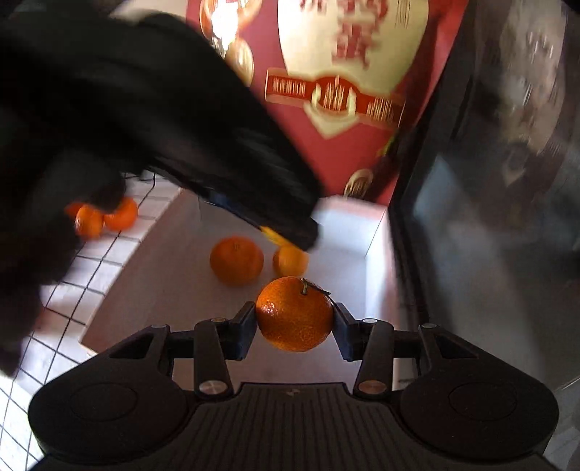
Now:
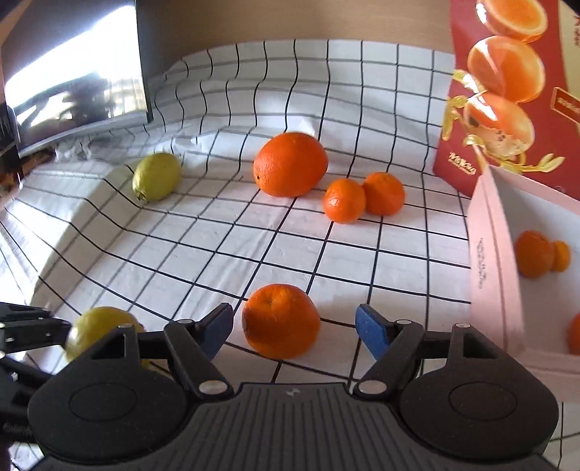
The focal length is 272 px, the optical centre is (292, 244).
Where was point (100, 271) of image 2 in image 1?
out of view
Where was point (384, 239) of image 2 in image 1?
[111, 251]
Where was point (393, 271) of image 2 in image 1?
[103, 277]
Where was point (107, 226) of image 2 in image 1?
out of view
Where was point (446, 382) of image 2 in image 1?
on the gripper
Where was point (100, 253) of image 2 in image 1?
out of view
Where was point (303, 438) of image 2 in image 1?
on the gripper
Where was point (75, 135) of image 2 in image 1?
out of view
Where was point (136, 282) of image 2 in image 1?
out of view
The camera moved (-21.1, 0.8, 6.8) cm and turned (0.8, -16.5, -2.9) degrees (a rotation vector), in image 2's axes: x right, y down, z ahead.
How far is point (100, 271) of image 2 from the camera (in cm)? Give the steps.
Match in image 1: out of view, so can't triangulate
Depth: about 24.0 cm
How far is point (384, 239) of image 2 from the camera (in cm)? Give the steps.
Match in image 1: (111, 251)
Lens distortion: too large to triangulate
Depth: about 24.2 cm
